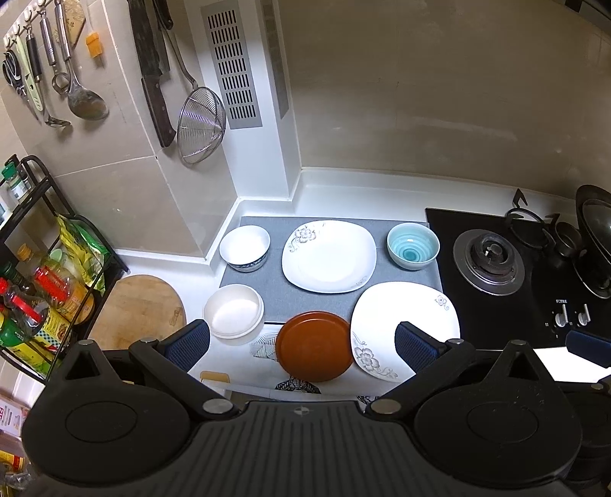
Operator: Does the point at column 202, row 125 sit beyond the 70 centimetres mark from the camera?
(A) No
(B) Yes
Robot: (A) No
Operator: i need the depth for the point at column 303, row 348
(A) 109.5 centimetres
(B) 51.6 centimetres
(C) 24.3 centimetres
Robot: (B) 51.6 centimetres
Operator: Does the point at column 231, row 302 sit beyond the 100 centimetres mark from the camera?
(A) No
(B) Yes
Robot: (A) No
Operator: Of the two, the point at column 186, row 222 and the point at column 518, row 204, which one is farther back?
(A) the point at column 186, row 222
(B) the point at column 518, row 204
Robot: (B) the point at column 518, row 204
